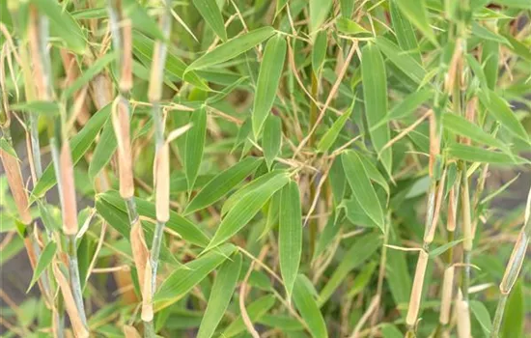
length (the green bamboo leaf at (376, 100)):
3.8 in
the dried leaf sheath at (124, 147) grip opening:
0.4 in
the green bamboo leaf at (376, 100) span across:
0.6 in
